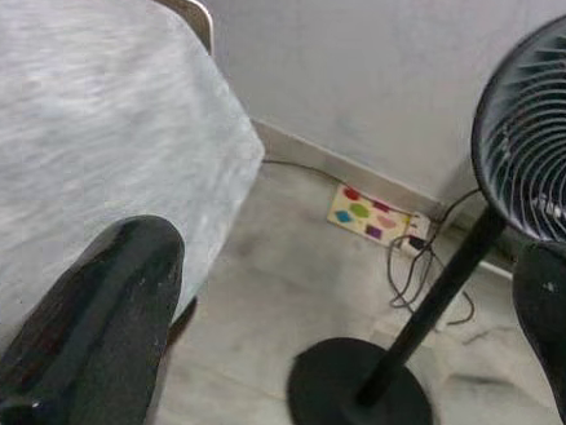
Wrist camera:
Q1. How far does point (209, 190) lie from the point of view of this shot? Reply in plain English.
A1. About 27.7 cm.

Q2. Let me know whether point (525, 191) is farther from the camera than 20 cm.
A2. yep

Q3. what is distance of point (142, 253) to the camera
Reply in plain English.
A3. 8.5 cm from the camera.

Q4. How far is the power strip at pixel (416, 229) from me, looking through this camera? Reply in plain English.
A4. Its depth is about 143.3 cm.

Q5. what is the distance from camera to point (377, 226) minus the distance to point (115, 150)
Reply in plain English.
A5. The gap is 119.9 cm.

Q6. What's the z-distance of point (136, 114) from the camera? Reply in plain English.
A6. Maybe 22.5 cm.

Q7. What distance is point (250, 339) from the camera at? Reply in plain English.
A7. Its depth is about 101.8 cm.

Q8. Estimate the real-world distance between point (209, 190) and the power strip at pixel (416, 229). Reply in plain English.
A8. Around 122.7 cm, point to point.

